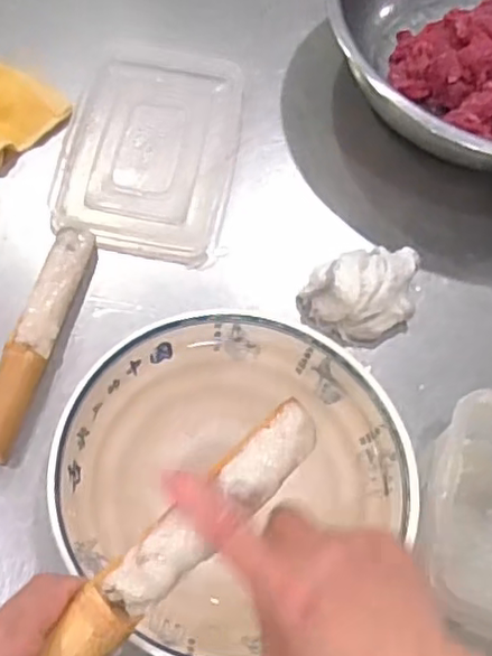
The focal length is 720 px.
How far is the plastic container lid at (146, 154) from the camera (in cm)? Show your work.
Edges: (175, 50), (129, 254)
Real span ≈ 19.1 cm
Span in pixels = sqrt((175 - 129)^2 + (254 - 50)^2) = 209 px
Depth = focal length * real span / span in pixels = 720 * 19.1 / 209 = 65.8 cm
